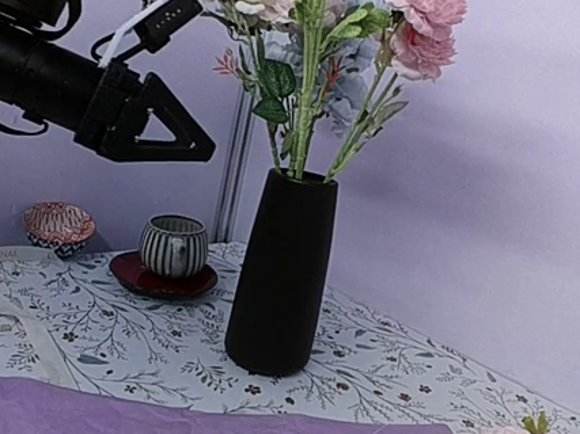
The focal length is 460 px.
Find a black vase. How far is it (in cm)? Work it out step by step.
Location: (279, 292)
Edges: (244, 264), (324, 283)
Size in the image = √((324 - 244)² + (283 - 264)²) = 82 px
Physical size ≈ 8.6 cm
Distance = focal length · physical size / size in the image = 460 · 8.6 / 82 = 48.2 cm
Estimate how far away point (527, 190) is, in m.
0.537
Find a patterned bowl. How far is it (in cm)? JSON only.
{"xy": [59, 227], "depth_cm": 67.5}
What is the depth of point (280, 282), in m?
0.460
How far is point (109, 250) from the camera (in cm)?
80.3
